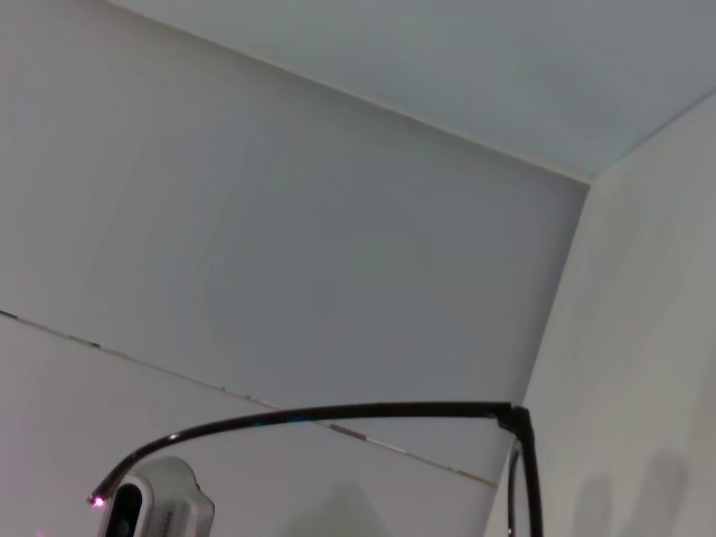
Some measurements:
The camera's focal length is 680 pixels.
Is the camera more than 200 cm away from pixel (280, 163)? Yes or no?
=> No.
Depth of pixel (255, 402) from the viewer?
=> Around 72.6 cm.
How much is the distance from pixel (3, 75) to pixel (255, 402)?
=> Around 44.4 cm.
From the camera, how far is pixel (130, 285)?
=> Around 72.4 cm.
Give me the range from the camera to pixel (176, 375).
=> Around 71.7 cm.
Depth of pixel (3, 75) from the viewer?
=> Around 73.6 cm.
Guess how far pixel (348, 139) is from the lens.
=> Around 77.7 cm.
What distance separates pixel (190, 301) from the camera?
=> Around 72.9 cm.
